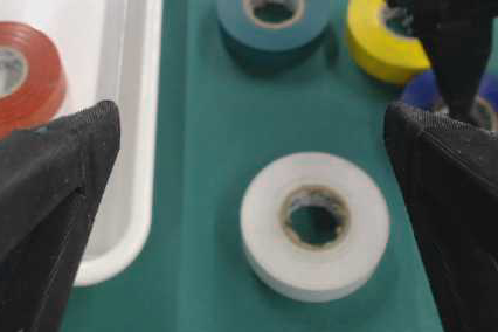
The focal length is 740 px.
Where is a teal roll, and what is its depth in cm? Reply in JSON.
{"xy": [274, 8], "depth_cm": 48.3}
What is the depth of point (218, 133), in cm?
43.5
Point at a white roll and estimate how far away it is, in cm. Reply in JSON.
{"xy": [308, 274], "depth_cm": 36.7}
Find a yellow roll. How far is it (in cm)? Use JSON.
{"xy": [391, 57], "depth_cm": 44.3}
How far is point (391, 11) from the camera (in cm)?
46.7
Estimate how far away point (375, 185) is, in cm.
41.7
